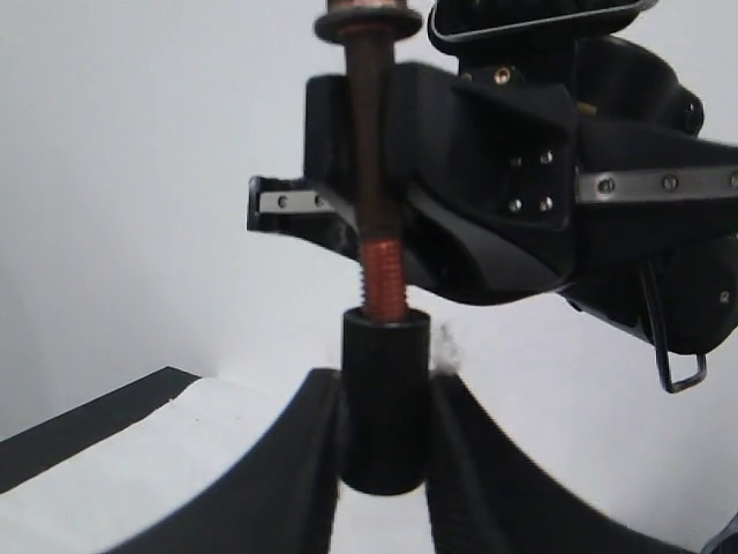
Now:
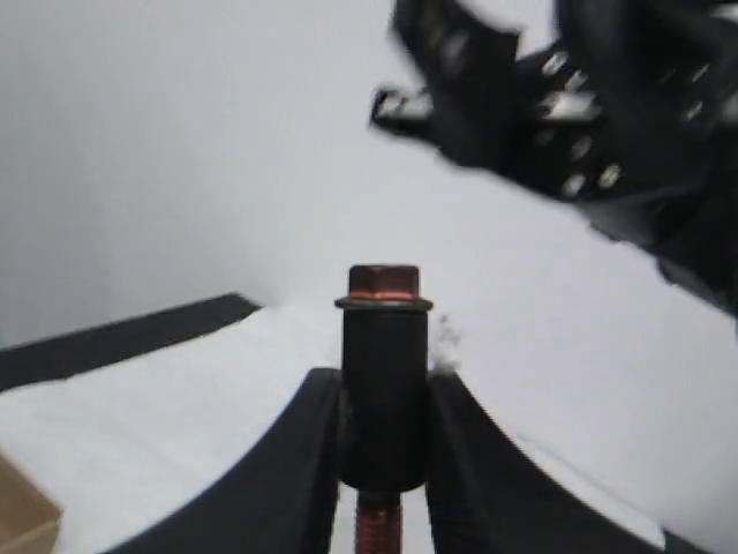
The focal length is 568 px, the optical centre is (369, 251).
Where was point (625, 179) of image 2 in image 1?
moved
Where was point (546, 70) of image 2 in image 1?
moved
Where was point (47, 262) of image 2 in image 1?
out of view
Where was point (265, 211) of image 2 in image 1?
[188, 278]
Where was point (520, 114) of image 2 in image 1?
moved
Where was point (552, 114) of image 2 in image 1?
moved
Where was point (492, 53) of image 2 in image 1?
moved
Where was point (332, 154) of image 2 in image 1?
hidden
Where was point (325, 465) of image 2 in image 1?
on the gripper
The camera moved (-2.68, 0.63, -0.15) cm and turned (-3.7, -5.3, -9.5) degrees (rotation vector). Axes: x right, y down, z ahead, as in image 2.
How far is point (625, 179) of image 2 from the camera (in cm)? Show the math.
Same point in image 1: it moved, so can't triangulate
Depth ≈ 17.0 cm
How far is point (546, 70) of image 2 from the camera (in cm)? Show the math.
Same point in image 1: it moved, so can't triangulate
Depth ≈ 19.6 cm
